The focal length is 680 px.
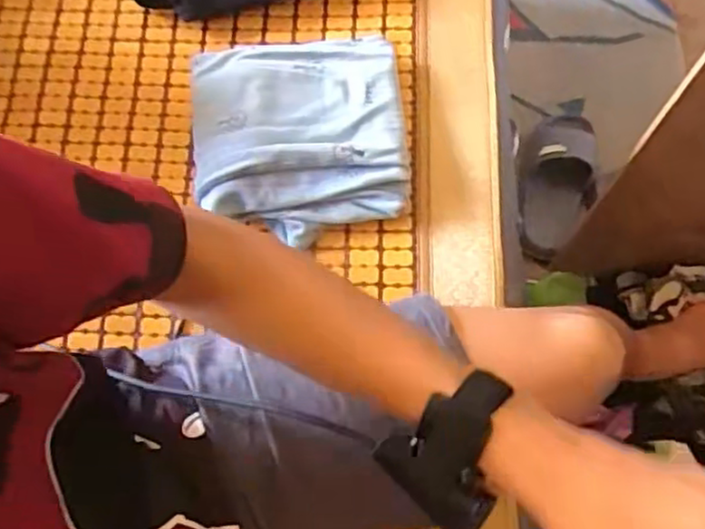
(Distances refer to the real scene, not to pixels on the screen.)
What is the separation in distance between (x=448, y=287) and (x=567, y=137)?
0.688 metres

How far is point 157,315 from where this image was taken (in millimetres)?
658

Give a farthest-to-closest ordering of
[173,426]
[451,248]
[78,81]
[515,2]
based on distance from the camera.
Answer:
[515,2] → [78,81] → [451,248] → [173,426]

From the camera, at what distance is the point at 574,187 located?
1.272 metres

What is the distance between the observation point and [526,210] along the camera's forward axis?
1322 mm

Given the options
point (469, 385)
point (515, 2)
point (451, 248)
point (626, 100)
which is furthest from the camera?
point (515, 2)

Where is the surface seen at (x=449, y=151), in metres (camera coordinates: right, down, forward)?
(0.102, -0.119, 0.724)

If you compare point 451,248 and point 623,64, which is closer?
point 451,248

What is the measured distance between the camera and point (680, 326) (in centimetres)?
100.1

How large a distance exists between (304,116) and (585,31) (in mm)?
1009

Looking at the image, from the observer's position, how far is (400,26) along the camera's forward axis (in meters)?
0.769

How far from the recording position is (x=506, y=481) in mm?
343

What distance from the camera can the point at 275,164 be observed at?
651mm

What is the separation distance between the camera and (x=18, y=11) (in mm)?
777

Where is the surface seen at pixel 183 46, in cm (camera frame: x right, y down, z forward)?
(-18.9, -24.4, 76.5)

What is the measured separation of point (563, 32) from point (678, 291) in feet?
2.283

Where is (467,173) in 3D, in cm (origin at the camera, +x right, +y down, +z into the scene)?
(12.0, -9.5, 71.6)

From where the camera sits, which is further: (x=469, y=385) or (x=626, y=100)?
(x=626, y=100)

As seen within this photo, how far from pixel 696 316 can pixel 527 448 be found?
0.786 metres

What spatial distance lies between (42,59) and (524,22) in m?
1.029

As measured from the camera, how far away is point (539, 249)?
4.057 ft

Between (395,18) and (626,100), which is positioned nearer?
(395,18)

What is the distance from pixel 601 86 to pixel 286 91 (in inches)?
36.24
